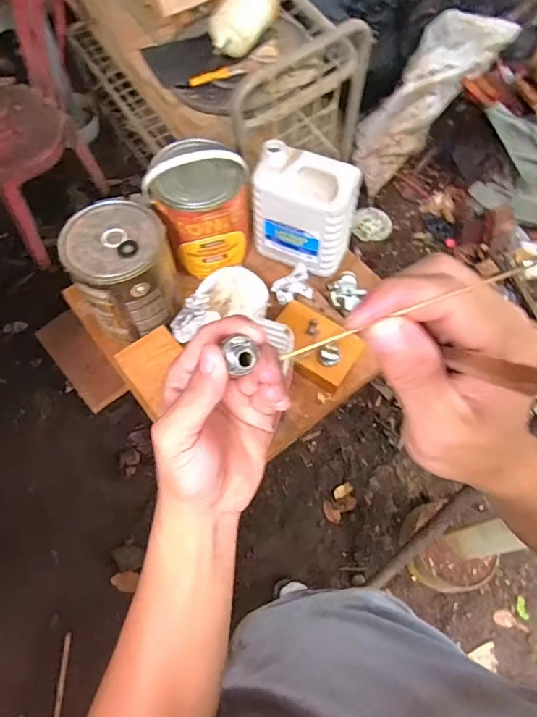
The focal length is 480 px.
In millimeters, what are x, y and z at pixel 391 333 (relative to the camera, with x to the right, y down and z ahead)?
(51, -10, 198)

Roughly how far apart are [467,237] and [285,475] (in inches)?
49.87

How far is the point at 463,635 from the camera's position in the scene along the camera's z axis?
1.395 m

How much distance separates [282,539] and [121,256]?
111.8 centimetres

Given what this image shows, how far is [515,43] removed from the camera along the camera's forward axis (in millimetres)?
1919

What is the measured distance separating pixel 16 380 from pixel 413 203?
5.740 ft

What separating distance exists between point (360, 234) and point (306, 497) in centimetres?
109.3

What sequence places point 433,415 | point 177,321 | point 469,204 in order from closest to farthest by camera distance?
point 433,415 → point 177,321 → point 469,204

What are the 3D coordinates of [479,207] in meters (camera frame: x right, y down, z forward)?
(0.906, -0.648, 2.044)

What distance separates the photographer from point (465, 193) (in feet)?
6.755

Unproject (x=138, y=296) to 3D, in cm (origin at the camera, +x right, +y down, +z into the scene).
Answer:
(-21.0, -10.0, 77.1)

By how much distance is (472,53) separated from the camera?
5.907 feet

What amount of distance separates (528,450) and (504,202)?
6.865 ft

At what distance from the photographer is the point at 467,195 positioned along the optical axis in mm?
2058

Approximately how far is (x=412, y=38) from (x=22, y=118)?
164.5 centimetres

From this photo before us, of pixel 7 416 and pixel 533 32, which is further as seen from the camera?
pixel 533 32

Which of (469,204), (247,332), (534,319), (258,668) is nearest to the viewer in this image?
(247,332)

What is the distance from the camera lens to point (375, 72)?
1.957 metres

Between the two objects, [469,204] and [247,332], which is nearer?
[247,332]

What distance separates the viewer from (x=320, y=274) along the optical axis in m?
0.955

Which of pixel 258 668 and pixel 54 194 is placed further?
pixel 54 194

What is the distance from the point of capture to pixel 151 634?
29.2 cm

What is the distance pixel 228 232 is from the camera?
2.816 ft
